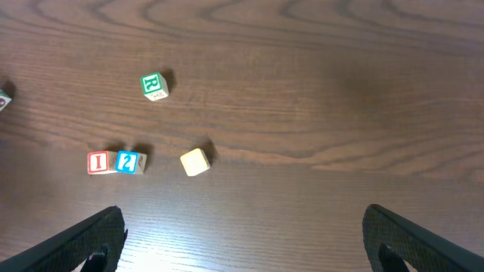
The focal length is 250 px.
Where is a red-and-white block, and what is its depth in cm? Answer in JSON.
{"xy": [101, 159], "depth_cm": 34.9}
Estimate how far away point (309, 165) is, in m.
0.36
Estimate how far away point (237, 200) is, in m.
0.36
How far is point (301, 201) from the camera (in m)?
0.36
